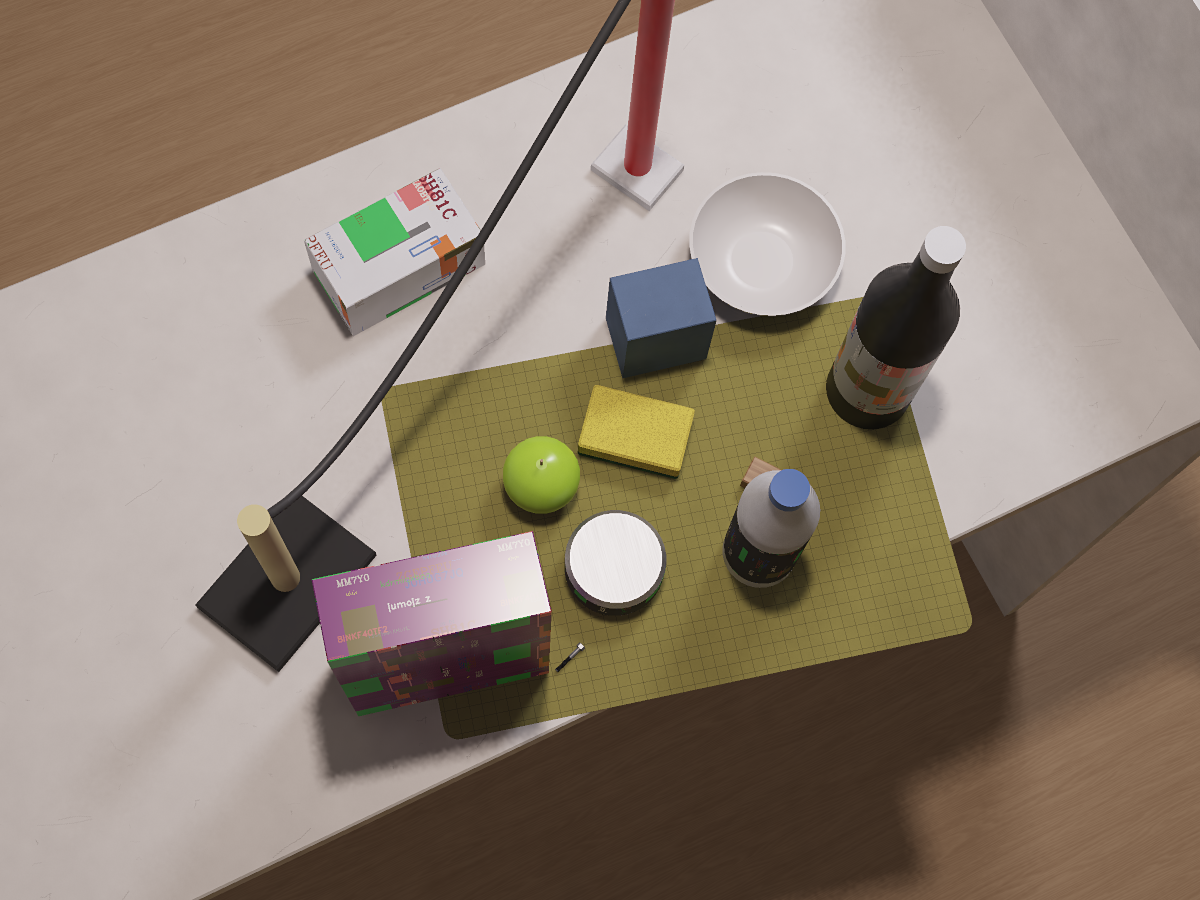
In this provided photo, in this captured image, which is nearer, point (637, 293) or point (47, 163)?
point (637, 293)

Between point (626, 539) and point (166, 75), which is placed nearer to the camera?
point (626, 539)

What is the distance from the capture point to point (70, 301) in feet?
5.041

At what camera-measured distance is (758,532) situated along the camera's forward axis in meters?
1.350

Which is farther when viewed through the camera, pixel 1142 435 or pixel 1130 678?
pixel 1130 678

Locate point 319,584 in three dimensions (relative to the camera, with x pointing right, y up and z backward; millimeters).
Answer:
(-199, -95, -1230)

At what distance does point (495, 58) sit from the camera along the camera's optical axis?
2.551 metres

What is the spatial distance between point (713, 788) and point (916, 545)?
2.708 feet

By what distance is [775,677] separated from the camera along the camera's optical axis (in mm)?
2278

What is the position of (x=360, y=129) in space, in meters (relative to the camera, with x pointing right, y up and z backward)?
(-0.346, 0.463, -2.506)

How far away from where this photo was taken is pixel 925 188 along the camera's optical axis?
63.10 inches

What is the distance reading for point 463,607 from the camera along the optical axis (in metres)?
1.229

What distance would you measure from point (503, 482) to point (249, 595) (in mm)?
231

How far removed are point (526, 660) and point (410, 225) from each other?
0.397 metres

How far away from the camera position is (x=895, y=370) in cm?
138.9

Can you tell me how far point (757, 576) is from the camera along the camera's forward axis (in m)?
1.443

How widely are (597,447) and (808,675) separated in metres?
0.894

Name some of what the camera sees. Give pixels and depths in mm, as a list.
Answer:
- bottle (770,527): 1340 mm
- can (615,562): 1444 mm
